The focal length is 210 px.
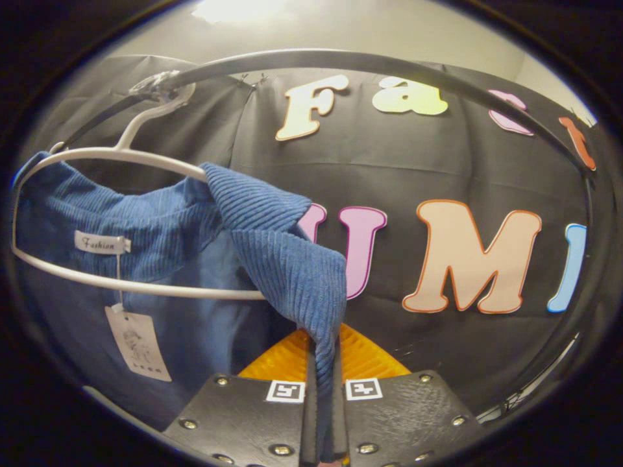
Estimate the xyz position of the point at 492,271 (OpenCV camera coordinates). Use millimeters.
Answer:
(443, 103, 355)

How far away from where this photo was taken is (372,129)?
54.2 centimetres

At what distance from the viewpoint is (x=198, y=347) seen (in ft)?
0.386

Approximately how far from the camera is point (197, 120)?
2.197 feet

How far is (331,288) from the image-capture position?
0.117 meters

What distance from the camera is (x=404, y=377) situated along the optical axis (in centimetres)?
5.7

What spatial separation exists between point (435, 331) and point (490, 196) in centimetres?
43.3

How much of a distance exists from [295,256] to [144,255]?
109mm

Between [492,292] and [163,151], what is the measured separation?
1176 millimetres

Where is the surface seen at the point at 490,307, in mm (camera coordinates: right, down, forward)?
(472, 219, 356)

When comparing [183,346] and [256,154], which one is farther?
[256,154]

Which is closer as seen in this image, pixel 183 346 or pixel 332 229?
pixel 183 346

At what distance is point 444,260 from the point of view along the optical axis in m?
0.412

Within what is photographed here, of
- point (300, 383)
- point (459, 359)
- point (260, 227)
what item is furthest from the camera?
point (459, 359)

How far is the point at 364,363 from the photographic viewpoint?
7.8 centimetres

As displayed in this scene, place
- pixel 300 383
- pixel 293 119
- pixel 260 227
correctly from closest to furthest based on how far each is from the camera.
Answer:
pixel 300 383, pixel 260 227, pixel 293 119

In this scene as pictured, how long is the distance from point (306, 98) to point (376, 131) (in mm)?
385

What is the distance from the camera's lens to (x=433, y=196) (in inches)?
17.48

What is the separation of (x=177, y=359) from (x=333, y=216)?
523mm

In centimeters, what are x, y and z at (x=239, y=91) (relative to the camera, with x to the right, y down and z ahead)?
(-40.0, -87.2, 81.7)

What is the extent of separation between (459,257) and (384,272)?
0.650 ft

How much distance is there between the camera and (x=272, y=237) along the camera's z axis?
11.2 centimetres

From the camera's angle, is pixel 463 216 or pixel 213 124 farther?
pixel 213 124
